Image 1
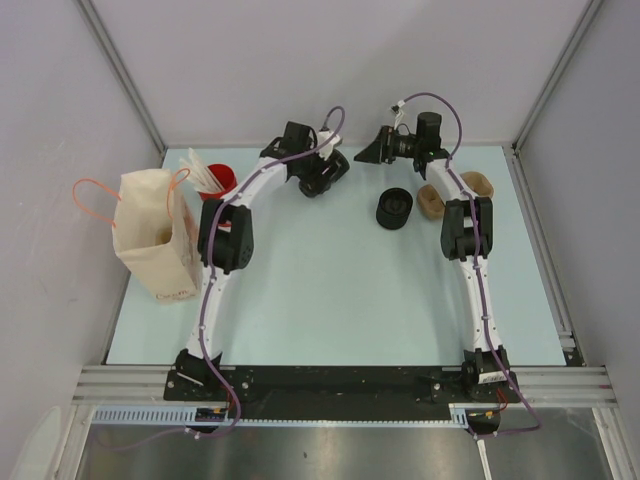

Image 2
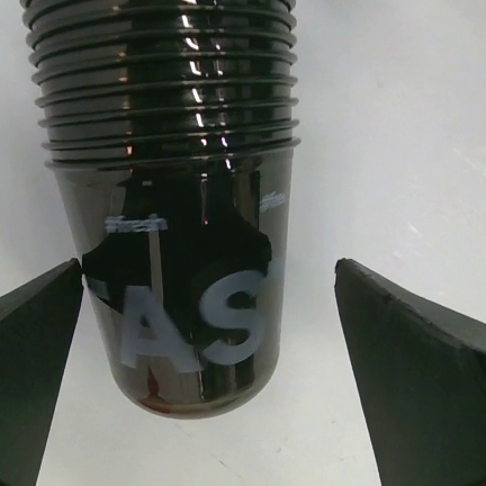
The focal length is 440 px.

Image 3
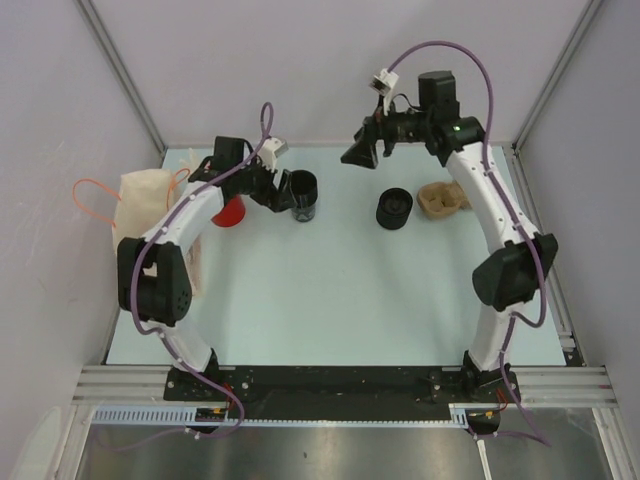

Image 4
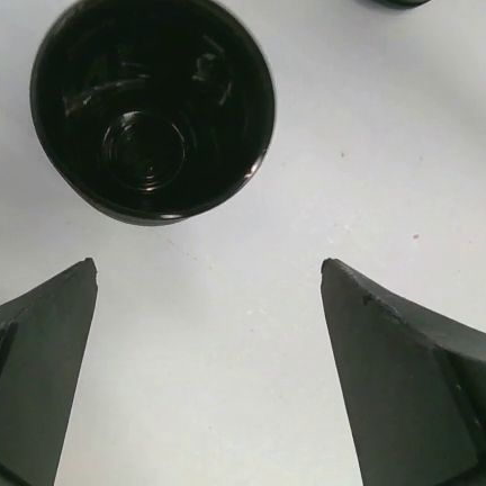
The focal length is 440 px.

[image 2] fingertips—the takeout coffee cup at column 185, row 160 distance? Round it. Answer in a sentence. From the end effector fingertips to the takeout coffee cup at column 185, row 160 it is 0.05 m.
